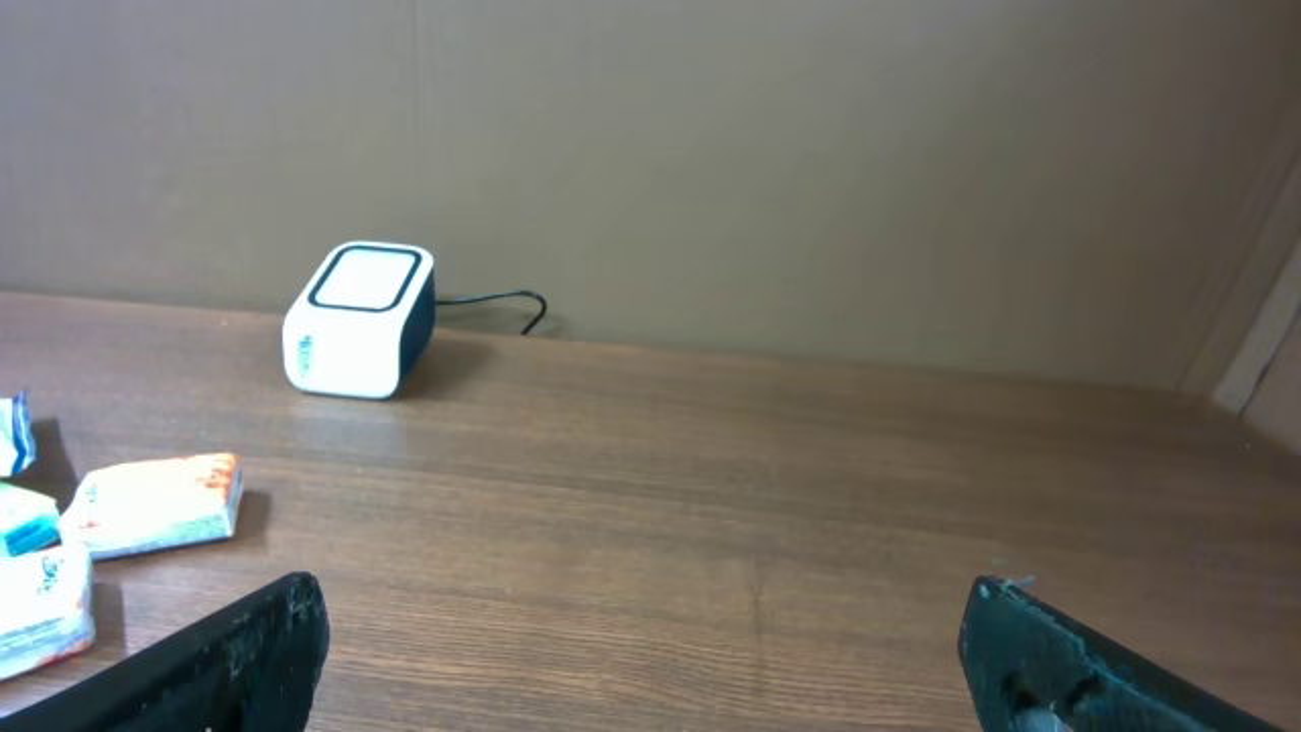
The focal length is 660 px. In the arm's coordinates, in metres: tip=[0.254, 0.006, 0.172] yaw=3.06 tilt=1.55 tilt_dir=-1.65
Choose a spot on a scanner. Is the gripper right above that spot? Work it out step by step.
Scanner: pixel (360, 320)
Spot straight below the gripper: below the picture
Error right in the picture ~ -0.203 m
Error up in the picture ~ 0.382 m
Picture right, in the arm's axes = (cos(yaw), sin(yaw)) = (cos(3.06), sin(3.06)) = (-0.997, 0.082)
Picture up, in the arm's axes = (-sin(yaw), cos(yaw)) = (-0.082, -0.997)
Move = error right * picture right + error up * picture up = -0.203 * (-0.997, 0.082) + 0.382 * (-0.082, -0.997) = (0.171, -0.398) m
Goal = tip + move = (0.254, 0.006) + (0.171, -0.398) = (0.425, -0.392) m
Length of the move = sqrt(0.171**2 + (-0.398)**2) = 0.433 m
Lined up (within 0.02 m)? 0.433 >= 0.02, so no
